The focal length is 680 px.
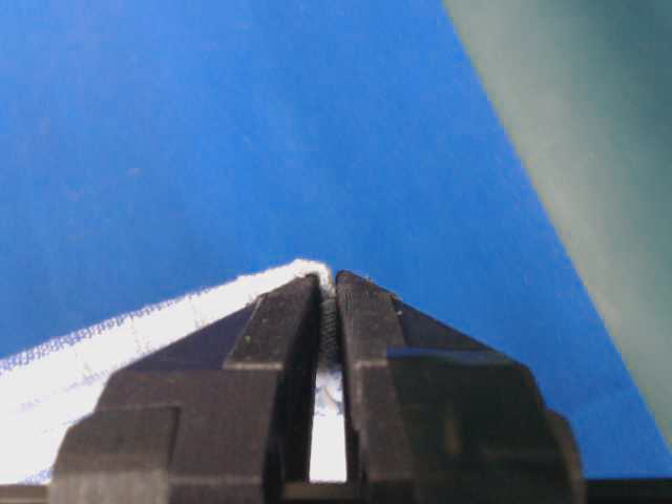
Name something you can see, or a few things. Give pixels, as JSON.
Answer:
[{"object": "towel", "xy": [116, 336]}]

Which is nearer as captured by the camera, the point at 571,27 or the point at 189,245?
the point at 189,245

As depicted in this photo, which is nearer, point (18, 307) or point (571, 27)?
point (18, 307)

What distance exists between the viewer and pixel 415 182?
0.30m

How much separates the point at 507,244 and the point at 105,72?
7.63 inches

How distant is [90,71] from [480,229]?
187mm

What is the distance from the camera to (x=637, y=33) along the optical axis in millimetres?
348

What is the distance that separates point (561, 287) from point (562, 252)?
0.02 metres

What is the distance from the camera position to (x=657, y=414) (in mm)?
278

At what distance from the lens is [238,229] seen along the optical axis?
0.933 feet

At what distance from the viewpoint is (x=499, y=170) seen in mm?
311

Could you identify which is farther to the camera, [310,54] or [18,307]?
[310,54]

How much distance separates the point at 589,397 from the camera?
27.8 centimetres

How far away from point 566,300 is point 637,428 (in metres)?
0.06

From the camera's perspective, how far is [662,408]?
27.9cm

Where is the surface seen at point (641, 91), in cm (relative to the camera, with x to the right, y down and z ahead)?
(15.2, -8.4, 33.4)

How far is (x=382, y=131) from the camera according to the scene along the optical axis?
0.31 metres

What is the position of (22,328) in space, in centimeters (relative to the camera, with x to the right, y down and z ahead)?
(-11.7, 2.5, 25.9)
